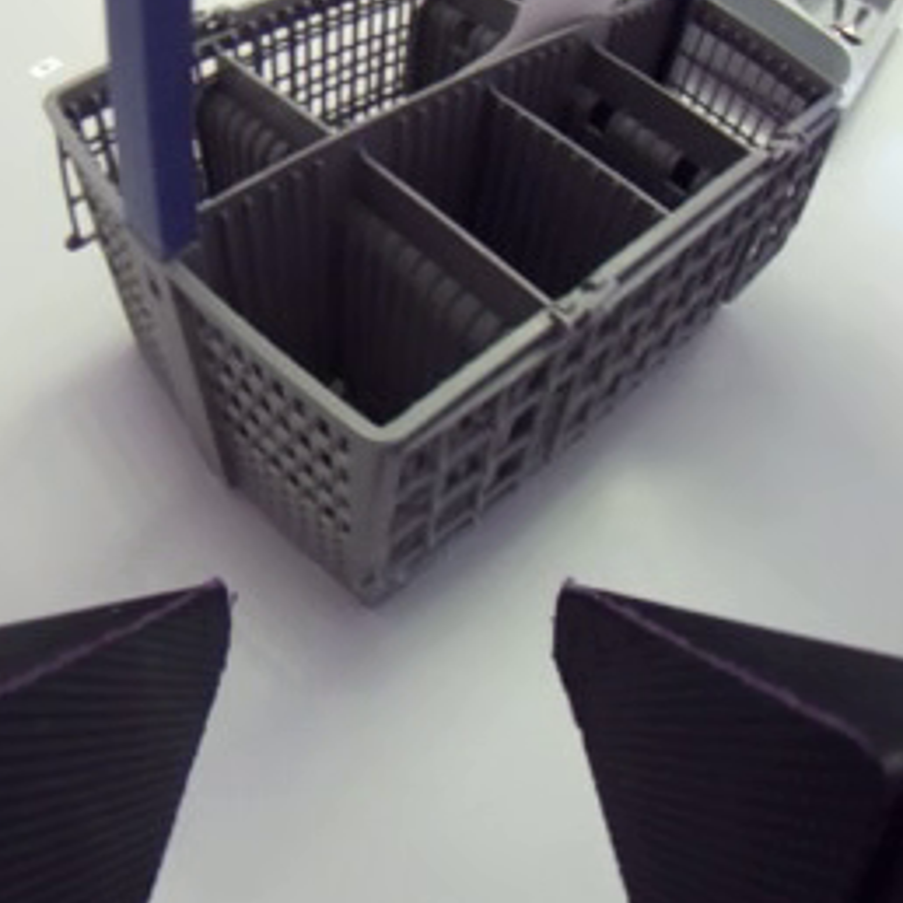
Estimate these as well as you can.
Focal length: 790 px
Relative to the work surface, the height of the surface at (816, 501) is 0.0 inches.
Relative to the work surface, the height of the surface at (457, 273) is 3.2 inches.
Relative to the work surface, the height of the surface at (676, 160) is 3.0 inches.
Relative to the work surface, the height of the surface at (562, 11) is 4.3 inches.
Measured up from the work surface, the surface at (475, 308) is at 3.0 inches.
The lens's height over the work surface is 9.7 inches.
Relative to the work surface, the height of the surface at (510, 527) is 0.0 inches.
